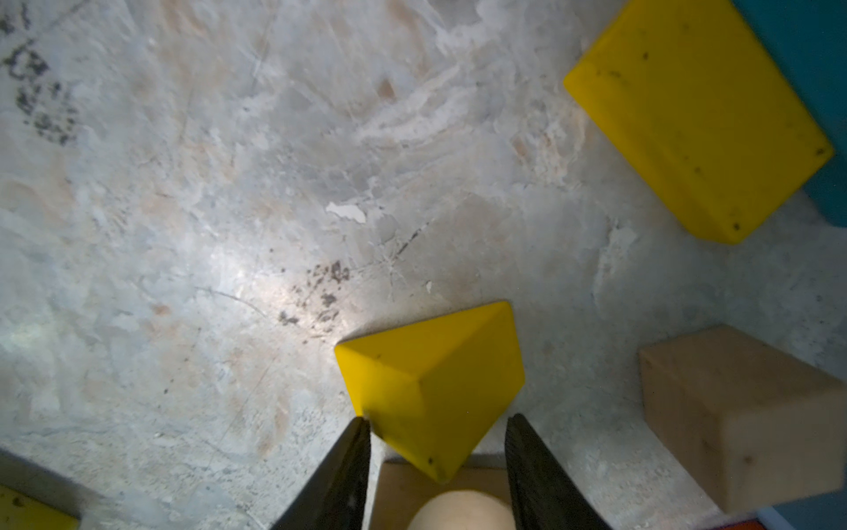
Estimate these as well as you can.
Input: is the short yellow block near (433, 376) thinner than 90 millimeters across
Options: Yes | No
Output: Yes
